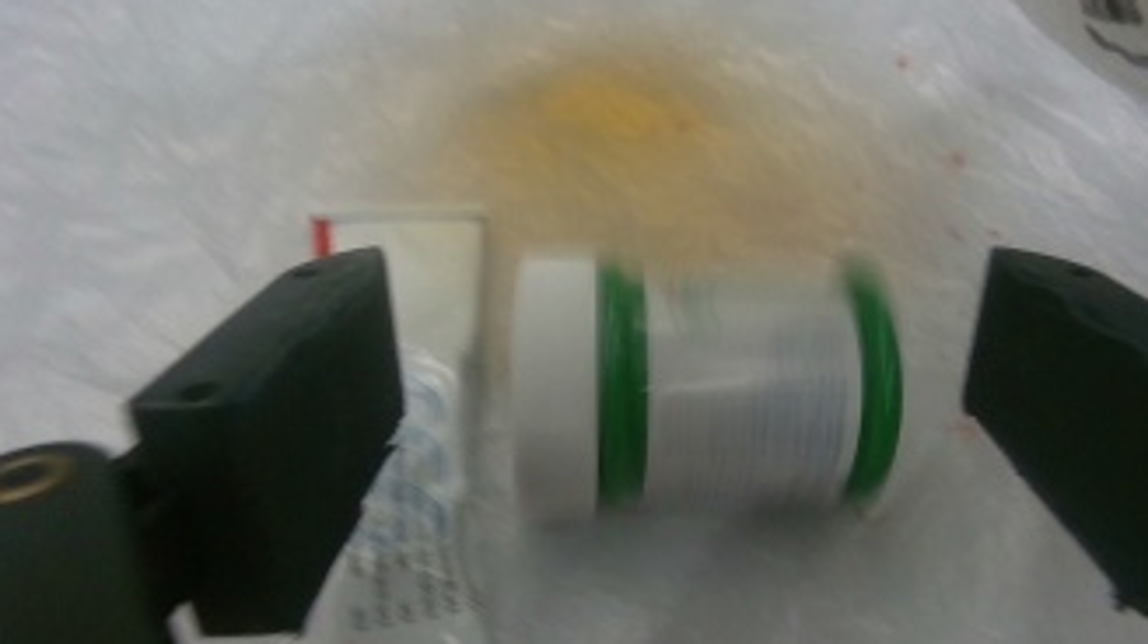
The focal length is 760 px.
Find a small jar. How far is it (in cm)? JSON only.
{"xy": [705, 386], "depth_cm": 11.6}
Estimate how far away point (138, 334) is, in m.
0.136
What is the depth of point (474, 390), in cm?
13.5
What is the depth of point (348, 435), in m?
0.088
